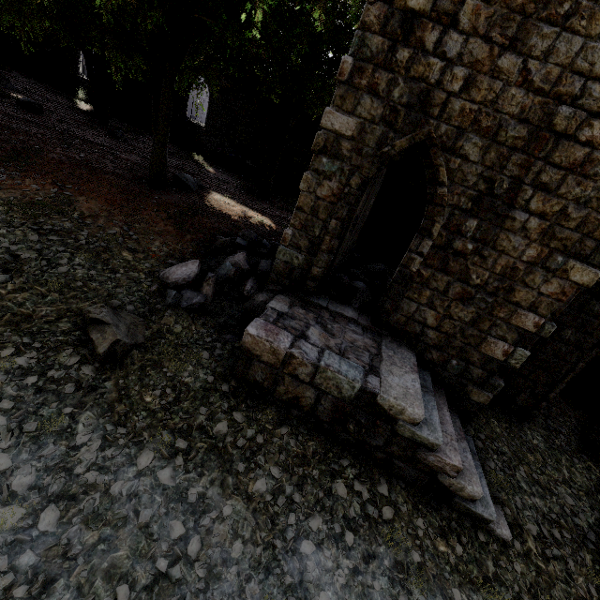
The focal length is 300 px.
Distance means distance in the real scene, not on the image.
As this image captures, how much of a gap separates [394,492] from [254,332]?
386 cm

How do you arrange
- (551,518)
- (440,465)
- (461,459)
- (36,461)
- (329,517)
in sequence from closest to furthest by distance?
(36,461) < (329,517) < (440,465) < (461,459) < (551,518)

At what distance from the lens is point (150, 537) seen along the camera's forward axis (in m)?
3.85

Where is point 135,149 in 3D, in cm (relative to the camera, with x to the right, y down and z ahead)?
(-765, -700, 1395)

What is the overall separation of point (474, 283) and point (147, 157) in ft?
47.4

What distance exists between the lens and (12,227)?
6719 mm

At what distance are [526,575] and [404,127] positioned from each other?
831 centimetres

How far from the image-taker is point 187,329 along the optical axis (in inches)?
254

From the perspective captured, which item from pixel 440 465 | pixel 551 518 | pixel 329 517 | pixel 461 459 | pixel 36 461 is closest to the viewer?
pixel 36 461

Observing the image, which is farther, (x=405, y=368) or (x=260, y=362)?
(x=405, y=368)

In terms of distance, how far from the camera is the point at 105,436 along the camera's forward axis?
4.45 meters

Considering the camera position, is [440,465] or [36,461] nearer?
[36,461]

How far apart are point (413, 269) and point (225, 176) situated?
14.3 meters

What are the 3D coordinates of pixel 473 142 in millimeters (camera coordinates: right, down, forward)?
(3181, -2873, 5488)

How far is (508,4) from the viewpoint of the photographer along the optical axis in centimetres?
474

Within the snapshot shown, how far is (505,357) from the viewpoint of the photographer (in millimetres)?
6680

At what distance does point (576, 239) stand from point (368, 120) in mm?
4493

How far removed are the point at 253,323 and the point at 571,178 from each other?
20.5ft

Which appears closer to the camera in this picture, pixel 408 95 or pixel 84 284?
pixel 408 95

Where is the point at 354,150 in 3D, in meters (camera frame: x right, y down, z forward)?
(1.10, -3.00, 6.03)

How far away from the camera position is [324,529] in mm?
4621

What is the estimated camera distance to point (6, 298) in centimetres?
548

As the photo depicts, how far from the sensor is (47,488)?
3.84 m
